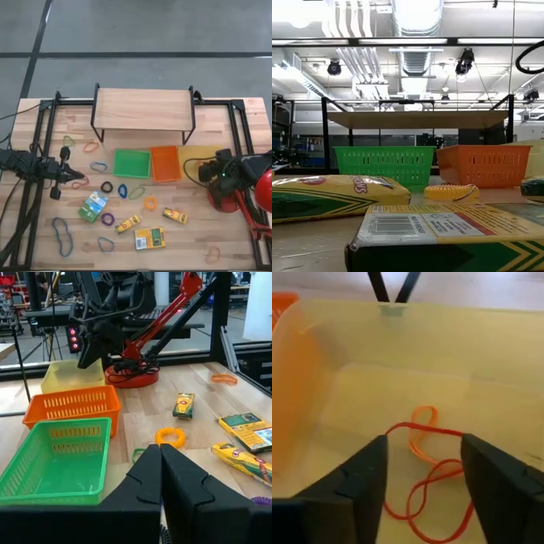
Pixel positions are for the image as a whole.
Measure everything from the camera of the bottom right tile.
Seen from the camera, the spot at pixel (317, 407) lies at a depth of 20.2 cm.
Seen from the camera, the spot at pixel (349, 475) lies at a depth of 6.9 cm.
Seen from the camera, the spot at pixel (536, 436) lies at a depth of 16.0 cm.
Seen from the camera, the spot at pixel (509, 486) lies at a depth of 6.8 cm.
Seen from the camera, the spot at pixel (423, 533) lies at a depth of 15.7 cm.
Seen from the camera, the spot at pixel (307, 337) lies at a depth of 17.6 cm.
